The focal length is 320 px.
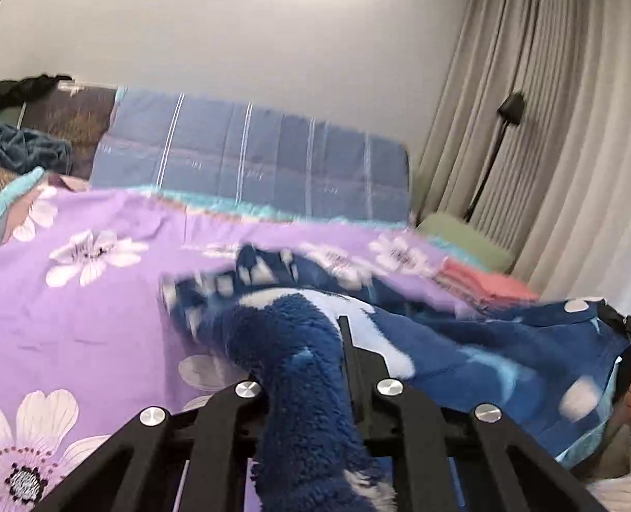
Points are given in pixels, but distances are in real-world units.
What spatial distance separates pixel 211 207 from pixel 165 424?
42.37 inches

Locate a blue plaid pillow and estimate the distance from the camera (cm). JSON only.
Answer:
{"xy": [251, 163], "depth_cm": 123.7}

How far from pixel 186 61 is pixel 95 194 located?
86.6 centimetres

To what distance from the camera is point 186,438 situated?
65mm

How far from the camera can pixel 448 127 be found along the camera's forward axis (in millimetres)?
1694

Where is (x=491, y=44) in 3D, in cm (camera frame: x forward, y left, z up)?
(133.8, -101.9, 121.8)

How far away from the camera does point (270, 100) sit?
1413mm

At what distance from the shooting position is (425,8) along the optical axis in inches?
55.28

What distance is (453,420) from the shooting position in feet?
0.23

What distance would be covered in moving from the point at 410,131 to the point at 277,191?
100.4 centimetres

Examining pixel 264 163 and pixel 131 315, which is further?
pixel 264 163

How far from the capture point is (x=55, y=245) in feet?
1.67

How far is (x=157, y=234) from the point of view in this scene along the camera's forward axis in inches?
30.77

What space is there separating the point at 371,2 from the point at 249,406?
75.20 inches

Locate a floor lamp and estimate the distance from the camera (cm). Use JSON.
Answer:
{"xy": [505, 117], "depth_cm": 116.2}

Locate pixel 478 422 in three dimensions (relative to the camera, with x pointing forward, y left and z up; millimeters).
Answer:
(62, -39, -41)

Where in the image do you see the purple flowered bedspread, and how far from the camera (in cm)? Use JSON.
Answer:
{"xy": [89, 315], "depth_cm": 38.5}

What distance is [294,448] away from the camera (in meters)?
0.06

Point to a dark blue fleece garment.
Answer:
[478,350]

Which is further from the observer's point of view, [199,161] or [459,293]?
[199,161]

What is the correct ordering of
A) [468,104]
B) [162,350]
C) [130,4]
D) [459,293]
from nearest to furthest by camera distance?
[162,350] < [459,293] < [130,4] < [468,104]
